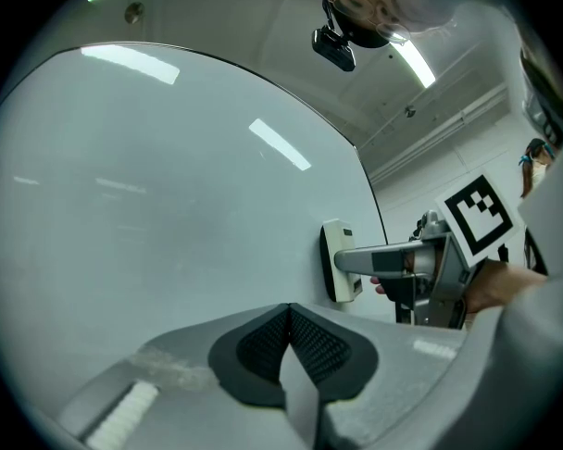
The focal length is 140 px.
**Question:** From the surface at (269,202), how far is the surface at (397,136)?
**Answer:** 141.3 inches

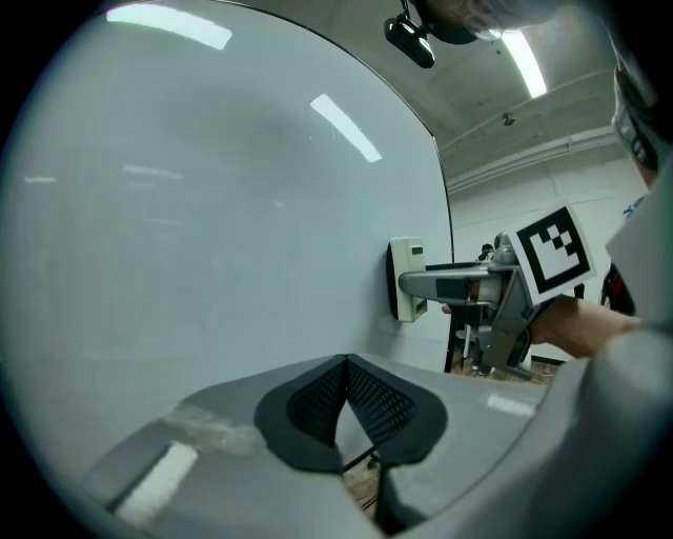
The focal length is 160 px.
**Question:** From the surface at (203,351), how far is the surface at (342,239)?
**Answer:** 6.2 inches

